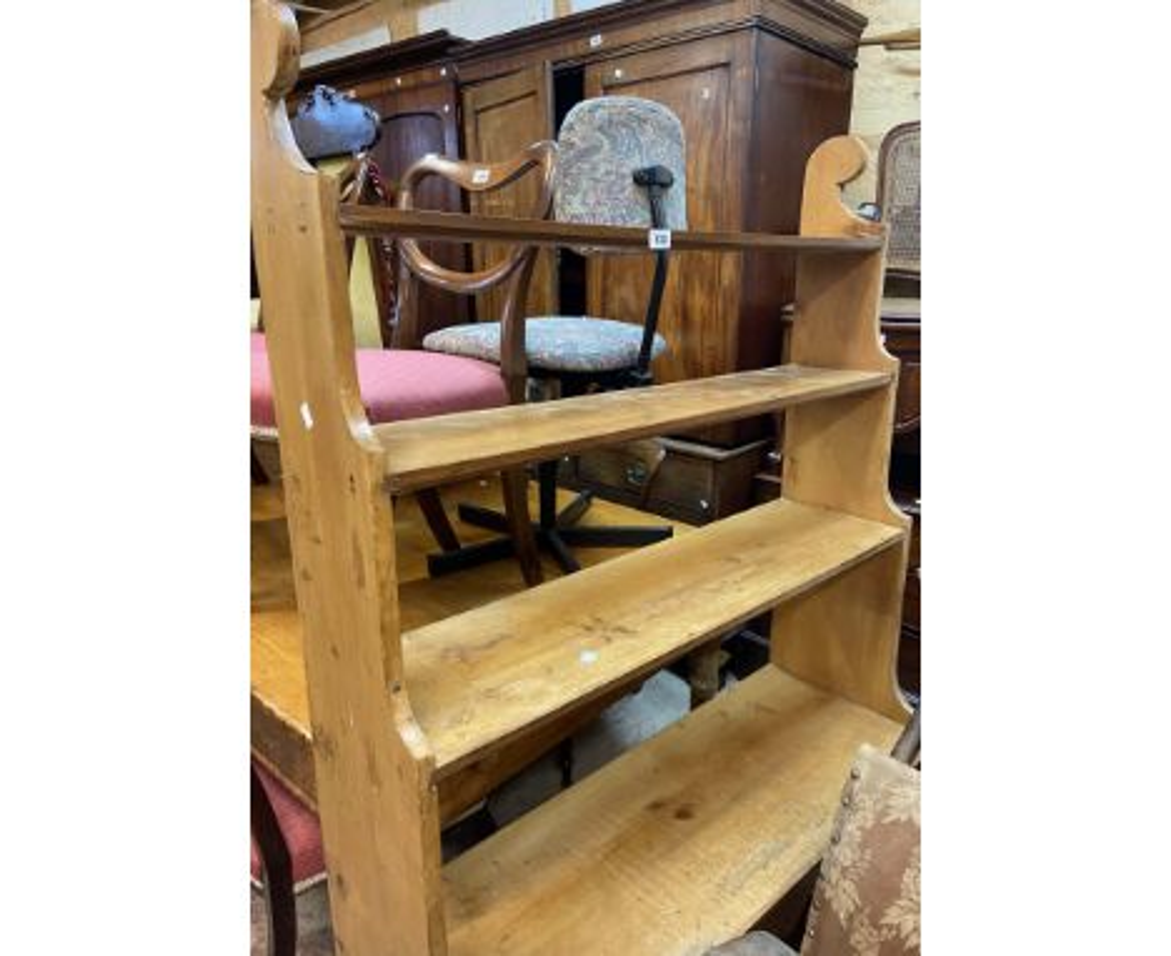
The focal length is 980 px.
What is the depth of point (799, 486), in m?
1.743
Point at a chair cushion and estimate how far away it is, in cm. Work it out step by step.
Location: (399, 384)
Opposite edges: (253, 384), (504, 386)
Span in the image = sqrt((504 - 253)**2 + (386 - 384)**2) = 251 px
True span ~ 42.8 cm
Distance = focal length * true span / span in the image = 980 * 42.8 / 251 = 167.1 cm
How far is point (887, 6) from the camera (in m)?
2.441
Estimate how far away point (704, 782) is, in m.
1.563
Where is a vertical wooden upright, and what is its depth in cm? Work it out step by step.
Location: (844, 454)
Opposite edges: (834, 138), (849, 699)
Span in the image = sqrt((849 - 834)**2 + (699 - 138)**2) = 561 px
True span ~ 96.1 cm
Distance = focal length * true span / span in the image = 980 * 96.1 / 561 = 167.9 cm
